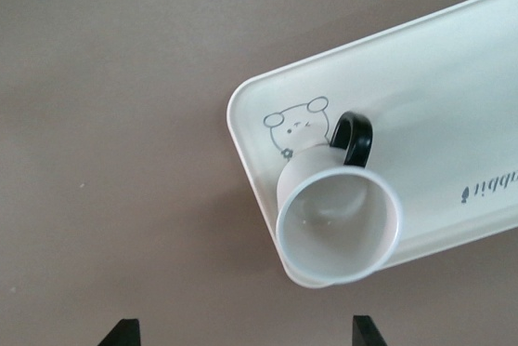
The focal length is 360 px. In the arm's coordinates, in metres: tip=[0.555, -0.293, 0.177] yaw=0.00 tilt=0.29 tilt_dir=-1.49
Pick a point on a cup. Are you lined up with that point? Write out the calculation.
Cup: pixel (339, 219)
Spot straight below the gripper: (254, 184)
Offset right in the picture ≈ 0.081 m
Offset up in the picture ≈ -0.041 m
Picture right, in the arm's axes = (cos(yaw), sin(yaw)) = (cos(0.00), sin(0.00)) = (1.000, 0.000)
Picture up, in the arm's axes = (-sin(yaw), cos(yaw)) = (0.000, 1.000)
Move = offset right * picture right + offset up * picture up = 0.081 * (1.000, 0.000) + (-0.041) * (0.000, 1.000) = (0.081, -0.041) m
New position = tip + move = (0.555, -0.293) + (0.081, -0.041) = (0.636, -0.334) m
Length of the move = sqrt(0.081^2 + (-0.041)^2) = 0.091 m
Lined up (within 0.02 m)? 0.091 >= 0.02, so no
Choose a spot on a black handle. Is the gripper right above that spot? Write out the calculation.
Black handle: pixel (354, 131)
Spot straight below the gripper: (254, 184)
Offset right in the picture ≈ 0.075 m
Offset up in the picture ≈ 0.060 m
Picture right, in the arm's axes = (cos(yaw), sin(yaw)) = (cos(0.00), sin(0.00)) = (1.000, 0.000)
Picture up, in the arm's axes = (-sin(yaw), cos(yaw)) = (0.000, 1.000)
Move = offset right * picture right + offset up * picture up = 0.075 * (1.000, 0.000) + 0.060 * (0.000, 1.000) = (0.075, 0.060) m
New position = tip + move = (0.555, -0.293) + (0.075, 0.060) = (0.630, -0.233) m
Length of the move = sqrt(0.075^2 + 0.060^2) = 0.096 m
Lined up (within 0.02 m)? 0.096 >= 0.02, so no
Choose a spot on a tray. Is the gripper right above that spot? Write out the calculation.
Tray: pixel (459, 87)
Spot straight below the gripper: (254, 184)
Offset right in the picture ≈ 0.184 m
Offset up in the picture ≈ 0.081 m
Picture right, in the arm's axes = (cos(yaw), sin(yaw)) = (cos(0.00), sin(0.00)) = (1.000, 0.000)
Picture up, in the arm's axes = (-sin(yaw), cos(yaw)) = (0.000, 1.000)
Move = offset right * picture right + offset up * picture up = 0.184 * (1.000, 0.000) + 0.081 * (0.000, 1.000) = (0.184, 0.081) m
New position = tip + move = (0.555, -0.293) + (0.184, 0.081) = (0.739, -0.212) m
Length of the move = sqrt(0.184^2 + 0.081^2) = 0.201 m
Lined up (within 0.02 m)? 0.201 >= 0.02, so no
